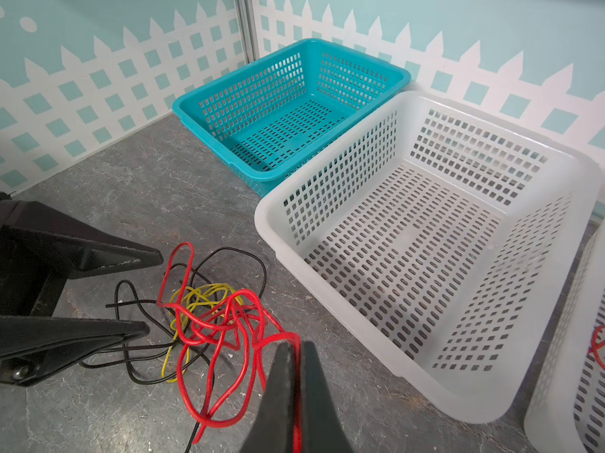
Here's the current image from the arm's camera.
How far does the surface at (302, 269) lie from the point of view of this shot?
10in

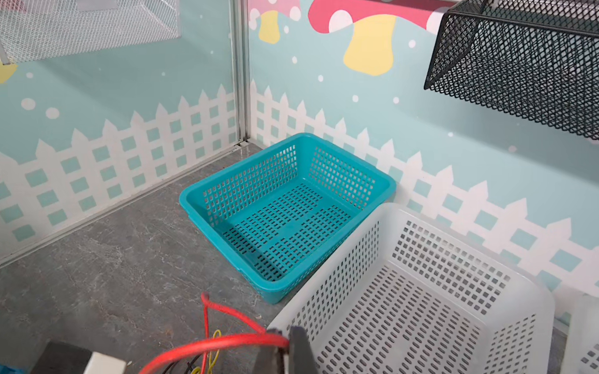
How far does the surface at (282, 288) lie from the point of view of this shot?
16in

